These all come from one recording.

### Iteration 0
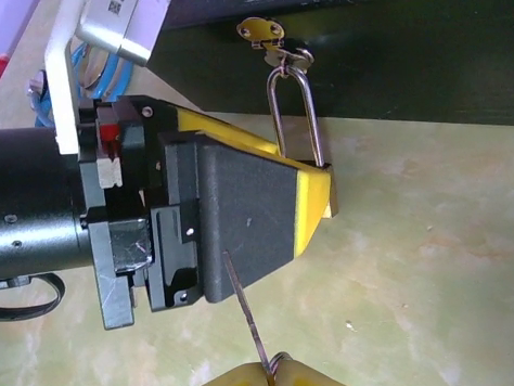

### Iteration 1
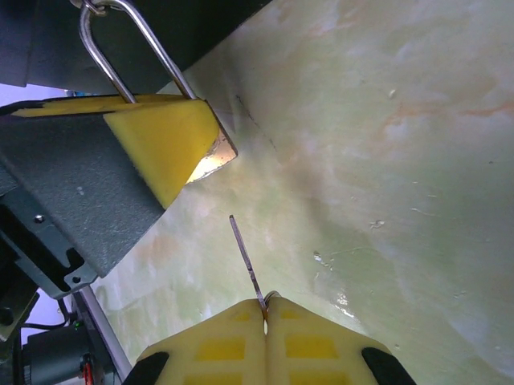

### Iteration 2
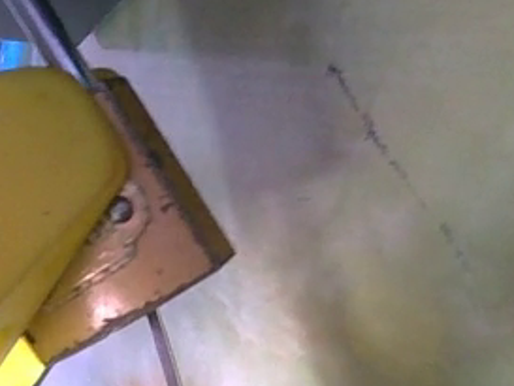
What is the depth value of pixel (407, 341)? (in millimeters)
89 millimeters.
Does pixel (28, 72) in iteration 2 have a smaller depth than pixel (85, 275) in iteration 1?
Yep.
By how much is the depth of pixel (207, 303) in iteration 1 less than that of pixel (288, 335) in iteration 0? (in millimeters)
36 millimeters.
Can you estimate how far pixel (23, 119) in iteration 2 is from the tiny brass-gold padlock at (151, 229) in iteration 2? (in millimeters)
19 millimeters.
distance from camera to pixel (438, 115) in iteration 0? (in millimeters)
192 millimeters.
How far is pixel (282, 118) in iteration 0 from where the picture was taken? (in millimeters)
258 millimeters.
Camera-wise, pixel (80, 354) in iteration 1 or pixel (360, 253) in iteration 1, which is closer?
Pixel (360, 253) in iteration 1.
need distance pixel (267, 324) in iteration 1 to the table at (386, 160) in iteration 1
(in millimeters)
54 millimeters.
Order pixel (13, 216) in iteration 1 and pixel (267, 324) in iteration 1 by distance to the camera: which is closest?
Pixel (267, 324) in iteration 1.
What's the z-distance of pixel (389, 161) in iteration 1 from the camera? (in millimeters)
86 millimeters.
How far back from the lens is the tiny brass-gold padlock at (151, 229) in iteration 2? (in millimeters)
84 millimeters.
